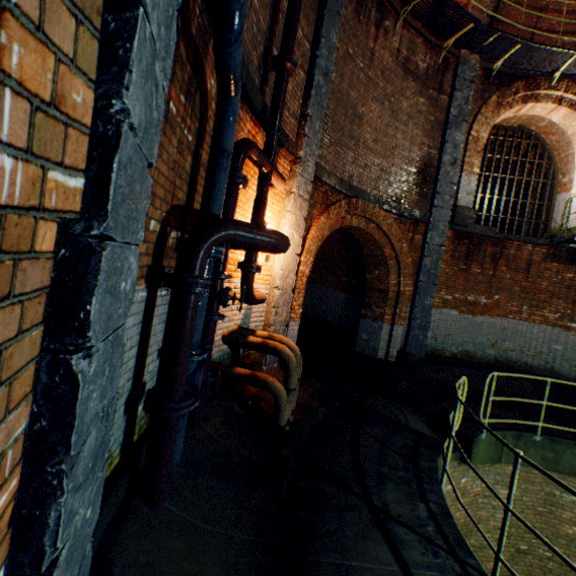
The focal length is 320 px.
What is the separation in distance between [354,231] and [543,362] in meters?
7.13

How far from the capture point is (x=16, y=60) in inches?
19.7

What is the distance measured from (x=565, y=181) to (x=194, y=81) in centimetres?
1445

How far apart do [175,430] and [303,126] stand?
5.71 metres

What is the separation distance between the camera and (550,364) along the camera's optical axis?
10012 mm

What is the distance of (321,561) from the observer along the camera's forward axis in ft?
9.68

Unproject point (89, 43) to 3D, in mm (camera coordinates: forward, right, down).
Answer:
(743, -464, -574)

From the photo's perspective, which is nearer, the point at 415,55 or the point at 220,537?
the point at 220,537

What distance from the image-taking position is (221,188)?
315 cm

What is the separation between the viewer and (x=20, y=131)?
21.5 inches

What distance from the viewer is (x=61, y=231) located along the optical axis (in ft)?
3.35

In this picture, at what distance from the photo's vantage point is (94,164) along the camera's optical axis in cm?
102

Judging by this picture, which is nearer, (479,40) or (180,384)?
(180,384)

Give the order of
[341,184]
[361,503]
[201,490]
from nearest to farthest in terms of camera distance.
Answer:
[201,490]
[361,503]
[341,184]

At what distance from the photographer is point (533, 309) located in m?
10.1

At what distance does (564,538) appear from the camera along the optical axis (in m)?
7.29

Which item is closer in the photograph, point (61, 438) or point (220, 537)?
point (61, 438)

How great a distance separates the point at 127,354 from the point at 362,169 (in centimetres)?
774

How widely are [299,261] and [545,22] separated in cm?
1097

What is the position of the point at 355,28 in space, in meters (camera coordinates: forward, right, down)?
(7.46, 1.58, -6.10)

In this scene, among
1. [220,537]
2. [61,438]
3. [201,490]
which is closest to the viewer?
[61,438]

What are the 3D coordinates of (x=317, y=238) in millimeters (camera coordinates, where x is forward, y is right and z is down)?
(7481, 693, -1153)

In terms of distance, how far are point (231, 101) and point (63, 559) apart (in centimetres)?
325
